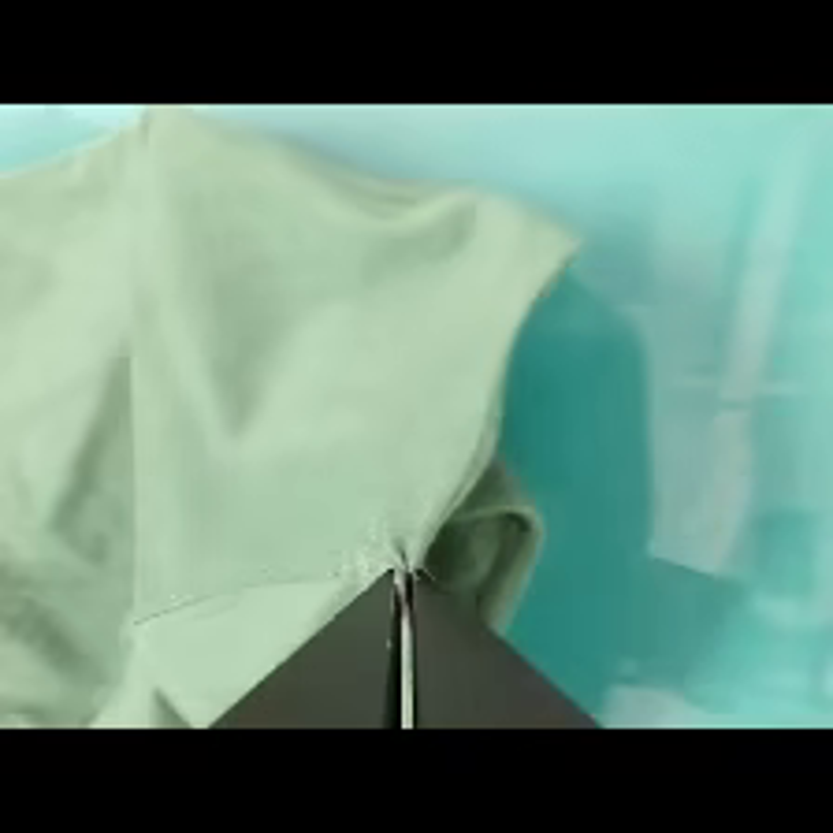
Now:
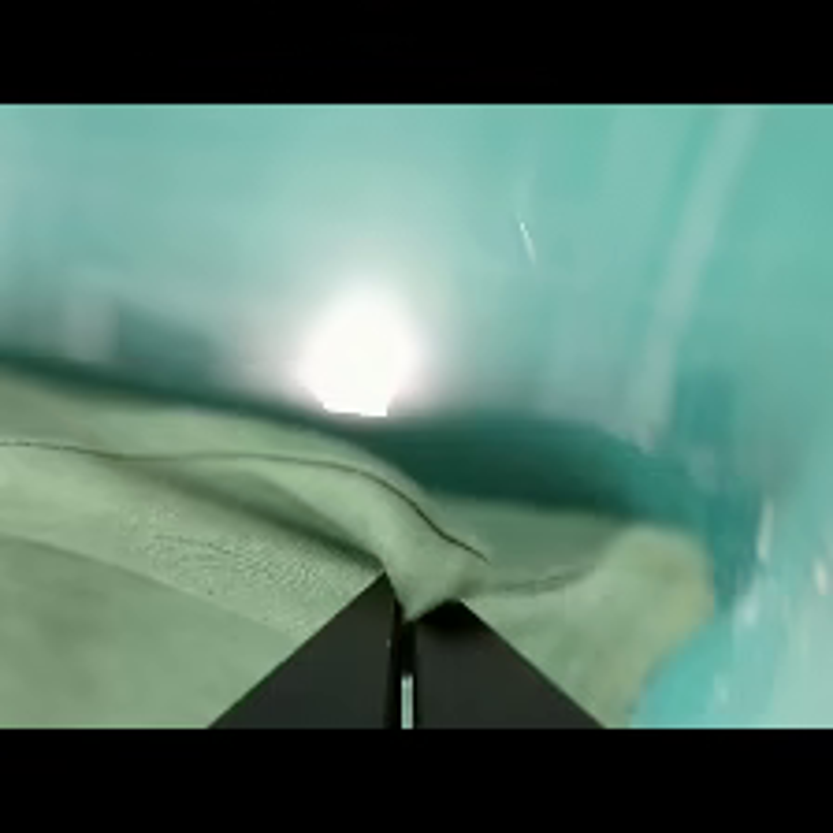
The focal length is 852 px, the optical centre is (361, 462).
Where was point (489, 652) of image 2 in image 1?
on the gripper
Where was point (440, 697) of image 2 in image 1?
on the gripper
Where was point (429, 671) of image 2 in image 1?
on the gripper
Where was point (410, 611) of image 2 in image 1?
on the gripper
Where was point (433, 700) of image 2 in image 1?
on the gripper
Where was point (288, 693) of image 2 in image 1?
on the gripper
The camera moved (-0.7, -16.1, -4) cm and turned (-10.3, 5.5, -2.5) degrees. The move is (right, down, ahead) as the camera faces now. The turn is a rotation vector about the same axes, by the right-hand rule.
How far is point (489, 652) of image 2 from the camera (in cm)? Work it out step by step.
Match in image 1: it moves with the camera, so can't triangulate
Depth by eye ≈ 12.6 cm
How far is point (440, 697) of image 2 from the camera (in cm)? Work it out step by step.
Match in image 1: it moves with the camera, so can't triangulate
Depth by eye ≈ 11.7 cm
